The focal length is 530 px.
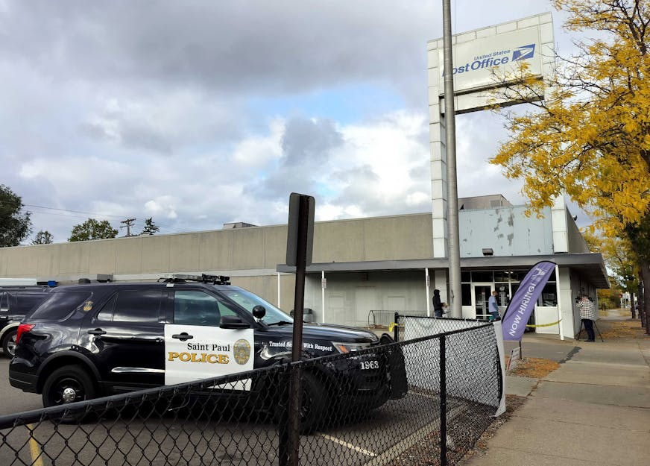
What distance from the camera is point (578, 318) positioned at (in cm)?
2525

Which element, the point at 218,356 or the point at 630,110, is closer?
the point at 218,356

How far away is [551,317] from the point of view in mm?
22219

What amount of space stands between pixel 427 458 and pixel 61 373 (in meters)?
4.63

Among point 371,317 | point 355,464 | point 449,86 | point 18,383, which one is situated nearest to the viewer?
point 355,464

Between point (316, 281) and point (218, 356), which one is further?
point (316, 281)

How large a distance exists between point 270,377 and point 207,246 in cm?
3175

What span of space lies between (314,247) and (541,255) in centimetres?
1275

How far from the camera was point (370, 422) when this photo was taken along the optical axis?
17.2ft

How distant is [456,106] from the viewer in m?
24.5

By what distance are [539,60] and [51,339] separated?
2212cm

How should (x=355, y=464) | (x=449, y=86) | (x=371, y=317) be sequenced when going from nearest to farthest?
(x=355, y=464) → (x=449, y=86) → (x=371, y=317)

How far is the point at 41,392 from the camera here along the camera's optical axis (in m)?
6.72

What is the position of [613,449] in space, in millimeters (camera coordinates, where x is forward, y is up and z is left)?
(5777, -2375, -3163)

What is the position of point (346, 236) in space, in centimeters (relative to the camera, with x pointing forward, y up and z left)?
(2903, -21, -121)

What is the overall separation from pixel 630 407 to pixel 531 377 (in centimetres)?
280

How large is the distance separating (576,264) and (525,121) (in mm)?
12706

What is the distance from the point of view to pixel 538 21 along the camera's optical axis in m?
22.7

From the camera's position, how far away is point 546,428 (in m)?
6.62

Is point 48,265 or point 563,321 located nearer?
point 563,321

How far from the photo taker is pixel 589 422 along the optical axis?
7.00 metres

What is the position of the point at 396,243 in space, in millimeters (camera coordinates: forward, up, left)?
(27578, -546, -3721)

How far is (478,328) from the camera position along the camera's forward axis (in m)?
6.70
